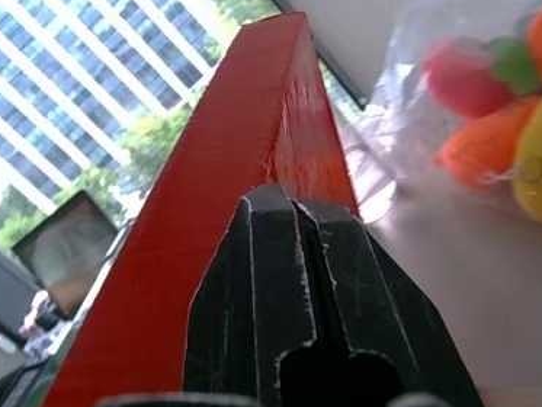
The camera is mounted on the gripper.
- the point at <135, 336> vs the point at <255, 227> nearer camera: The point at <255, 227>
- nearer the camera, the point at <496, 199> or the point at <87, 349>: The point at <87, 349>
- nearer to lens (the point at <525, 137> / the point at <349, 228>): The point at <349, 228>
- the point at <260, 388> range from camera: 2.4 inches
